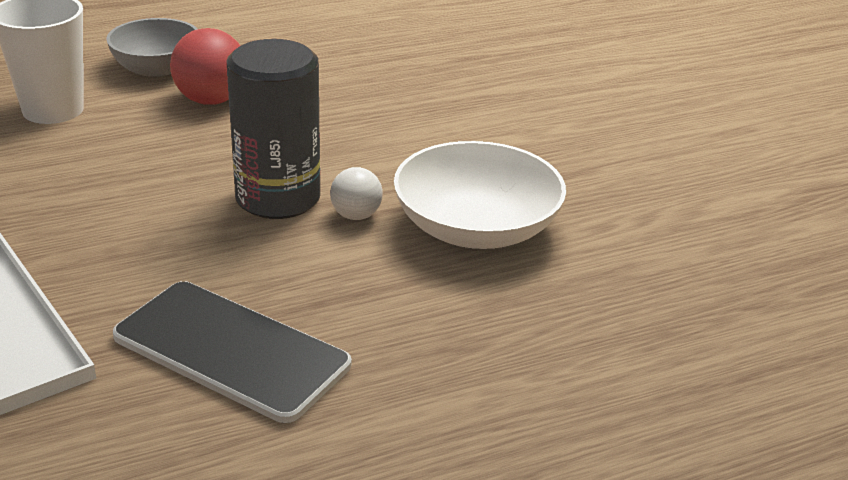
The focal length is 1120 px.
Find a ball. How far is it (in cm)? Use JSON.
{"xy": [356, 193], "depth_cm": 82.8}
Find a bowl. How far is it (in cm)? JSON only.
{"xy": [147, 42], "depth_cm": 107.4}
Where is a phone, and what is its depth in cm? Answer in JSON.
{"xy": [234, 350], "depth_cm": 70.9}
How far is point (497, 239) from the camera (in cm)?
79.1
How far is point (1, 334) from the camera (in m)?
0.72
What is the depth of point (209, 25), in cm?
114.3
